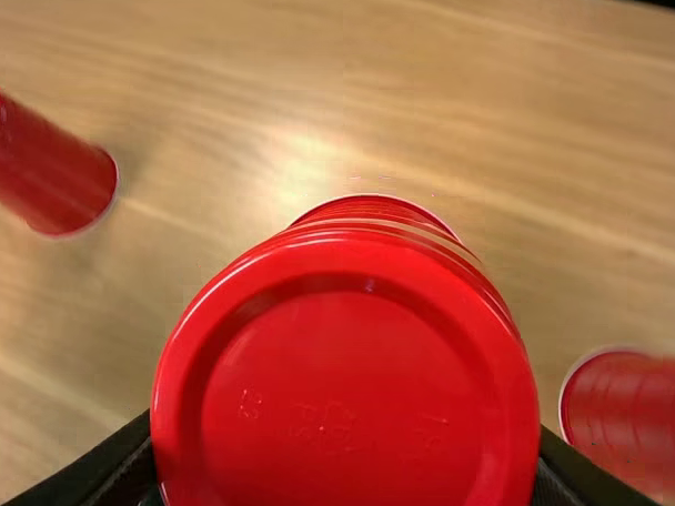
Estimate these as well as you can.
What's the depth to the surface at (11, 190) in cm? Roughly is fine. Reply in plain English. 32 centimetres.
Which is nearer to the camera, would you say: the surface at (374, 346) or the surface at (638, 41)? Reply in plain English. The surface at (374, 346), I think.
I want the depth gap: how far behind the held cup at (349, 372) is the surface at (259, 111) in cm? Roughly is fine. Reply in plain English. Roughly 33 centimetres.
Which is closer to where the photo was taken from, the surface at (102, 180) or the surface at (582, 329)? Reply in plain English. Looks like the surface at (582, 329).
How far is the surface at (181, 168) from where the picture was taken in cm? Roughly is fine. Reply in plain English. It's roughly 39 centimetres from the lens.
